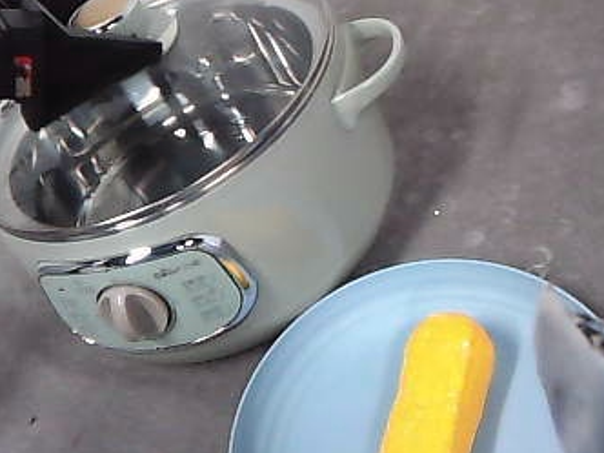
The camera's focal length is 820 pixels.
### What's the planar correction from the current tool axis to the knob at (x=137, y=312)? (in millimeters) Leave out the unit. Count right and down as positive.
-64, 156

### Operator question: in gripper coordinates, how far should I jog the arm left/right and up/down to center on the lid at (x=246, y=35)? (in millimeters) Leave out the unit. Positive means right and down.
-7, 45

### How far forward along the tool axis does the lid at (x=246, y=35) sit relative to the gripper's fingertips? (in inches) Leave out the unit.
17.3

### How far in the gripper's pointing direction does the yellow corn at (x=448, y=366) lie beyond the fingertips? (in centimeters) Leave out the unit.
21.4

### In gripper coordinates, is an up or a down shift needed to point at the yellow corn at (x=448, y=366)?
down

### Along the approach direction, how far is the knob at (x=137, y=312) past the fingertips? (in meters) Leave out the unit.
0.263

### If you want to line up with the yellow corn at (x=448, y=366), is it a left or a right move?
right

